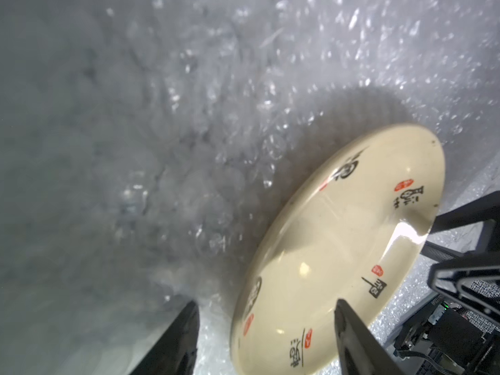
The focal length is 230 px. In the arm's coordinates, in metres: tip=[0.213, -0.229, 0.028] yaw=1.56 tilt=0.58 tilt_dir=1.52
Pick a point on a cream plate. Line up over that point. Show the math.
Cream plate: pixel (341, 246)
Where the gripper would land: (253, 297)
Gap right in the picture ≈ 0.058 m
Gap up in the picture ≈ -0.003 m
Picture right, in the arm's axes = (cos(yaw), sin(yaw)) = (cos(1.56), sin(1.56)) = (0.011, 1.000)
Picture up, in the arm's axes = (-sin(yaw), cos(yaw)) = (-1.000, 0.011)
Move = gap right × picture right + gap up × picture up = 0.058 × (0.011, 1.000) + (-0.003) × (-1.000, 0.011) = (0.004, 0.058) m
New position = tip + move = (0.213, -0.229) + (0.004, 0.058) = (0.217, -0.171) m
Length of the move = √(0.004² + 0.058²) = 0.058 m
Lined up already (within 0.02 m)? 0.058 ≥ 0.02, so no
